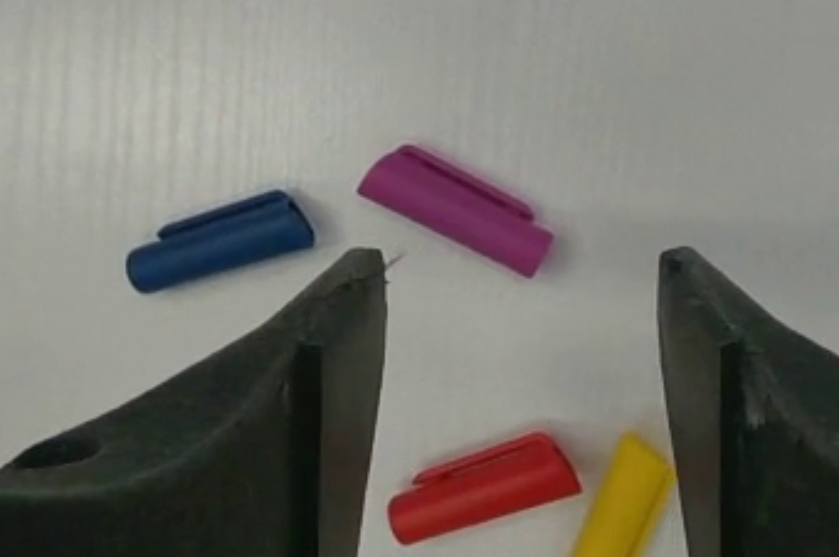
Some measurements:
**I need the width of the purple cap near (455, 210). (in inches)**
0.6 inches

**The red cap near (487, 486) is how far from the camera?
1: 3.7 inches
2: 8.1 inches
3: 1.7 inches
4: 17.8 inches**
2: 8.1 inches

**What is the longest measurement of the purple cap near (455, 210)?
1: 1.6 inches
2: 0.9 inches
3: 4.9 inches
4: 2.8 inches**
1: 1.6 inches

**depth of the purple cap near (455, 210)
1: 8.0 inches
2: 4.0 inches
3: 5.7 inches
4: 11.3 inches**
1: 8.0 inches

